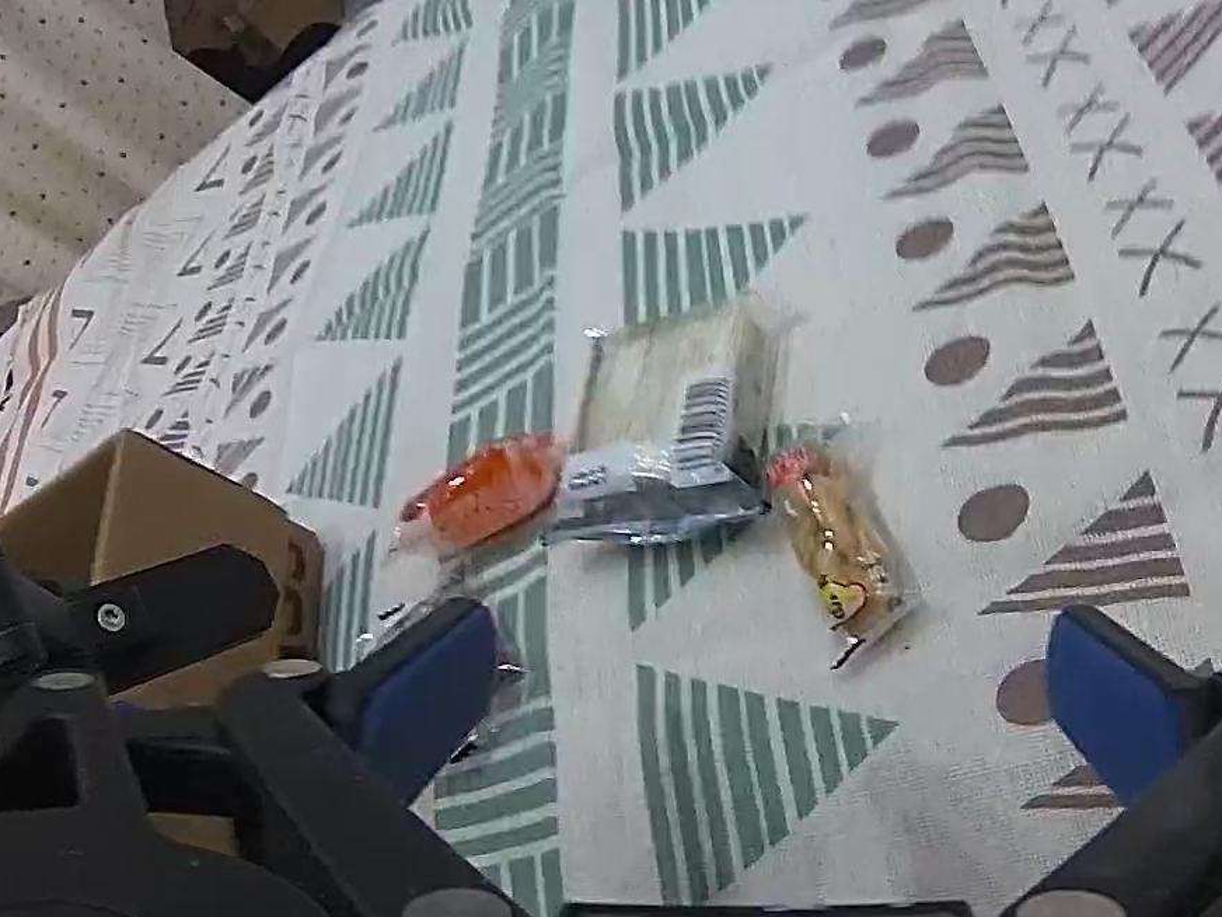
Query: Relative to the photo, should the peanut packet at (x=849, y=547) be pushed down or up so it arrives at the cracker packet at (x=680, y=394)?
Result: up
Query: If the robot picked up the peanut packet at (x=849, y=547), would it need to carry it left or right to reach the orange packet at (x=486, y=499)?
Result: left
Query: Is the peanut packet at (x=849, y=547) more than 0.96 cm wide? Return a boolean.
Result: true
Query: Seen from the wrist camera, is moving the box at (x=175, y=504) toward the peanut packet at (x=849, y=547) a move to the right or to the left?
Result: right
Query: how far and which way, in camera directions (left/right, up/down, forward/back), is the box at (x=175, y=504) from the cracker packet at (x=680, y=394)? Give it in centimeters. Positive means left and down and forward.
Result: +17.3, +3.8, +3.0
